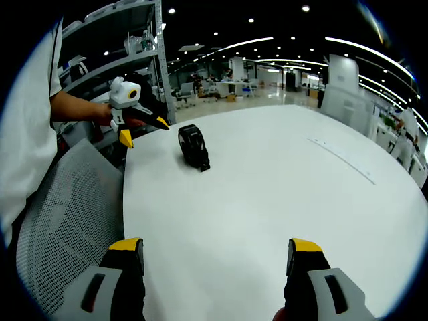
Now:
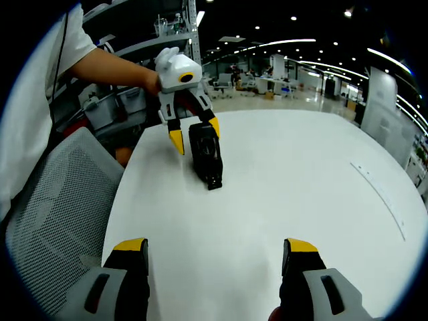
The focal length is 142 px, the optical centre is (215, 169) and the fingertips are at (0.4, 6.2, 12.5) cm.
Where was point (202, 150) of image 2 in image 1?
[194, 142]
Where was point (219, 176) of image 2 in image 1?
[208, 162]
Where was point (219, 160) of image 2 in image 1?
[204, 150]
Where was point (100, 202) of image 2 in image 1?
[109, 205]
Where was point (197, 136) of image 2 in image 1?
[187, 133]
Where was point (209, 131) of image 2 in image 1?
[195, 129]
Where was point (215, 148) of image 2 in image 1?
[201, 141]
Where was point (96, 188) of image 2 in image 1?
[103, 192]
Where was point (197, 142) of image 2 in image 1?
[188, 138]
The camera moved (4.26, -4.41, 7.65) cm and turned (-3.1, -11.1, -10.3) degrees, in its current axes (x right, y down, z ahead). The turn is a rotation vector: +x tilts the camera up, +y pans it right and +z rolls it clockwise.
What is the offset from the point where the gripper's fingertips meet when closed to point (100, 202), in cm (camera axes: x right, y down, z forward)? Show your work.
Match in image 1: (109, 205)
Lens distortion: too large to triangulate
Depth ≈ 21.2 cm
Right of the camera ≈ -23.4 cm
Down from the camera ≈ 6.8 cm
From the fingertips = (right, down, depth) − fingertips = (-23.4, 6.8, 21.2) − (0.4, 6.2, 12.5) = (-23.8, 0.6, 8.7) cm
Between the fingers? no
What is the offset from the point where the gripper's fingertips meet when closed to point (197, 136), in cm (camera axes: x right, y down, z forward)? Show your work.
Match in image 1: (187, 133)
Lens distortion: small
Corrected for the turn = (187, 133) rotated by (3.1, 11.1, 10.3) degrees = (222, 123)
Parallax in x = 222 − 197 = 25 px
Pixels from centre = 222 − 215 = 7 px
Depth = (focal length × move right − pixels from centre × move ahead) / parallax = (142 × 4.26 − 7 × 7.65) / 25 = (604.92 − 53.55) / 25 = 551.37 / 25 = 22.1 cm
Right of the camera ≈ -2.9 cm
Down from the camera ≈ -5.3 cm
From the fingertips = (right, down, depth) − fingertips = (-2.9, -5.3, 22.1) − (0.4, 6.2, 12.5) = (-3.3, -11.5, 9.6) cm
Between the fingers? no
